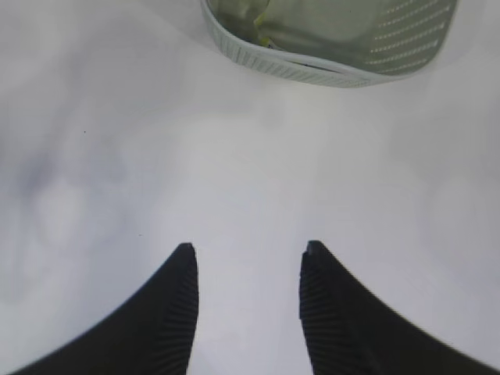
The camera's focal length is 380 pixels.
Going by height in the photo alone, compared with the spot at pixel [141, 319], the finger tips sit higher.
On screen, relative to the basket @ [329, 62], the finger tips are lower.
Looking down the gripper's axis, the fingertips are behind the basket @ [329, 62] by 12.1 centimeters.
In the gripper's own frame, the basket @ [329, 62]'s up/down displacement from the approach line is 4.0 centimeters up.
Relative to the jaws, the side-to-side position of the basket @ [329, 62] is 4.8 centimeters to the right.
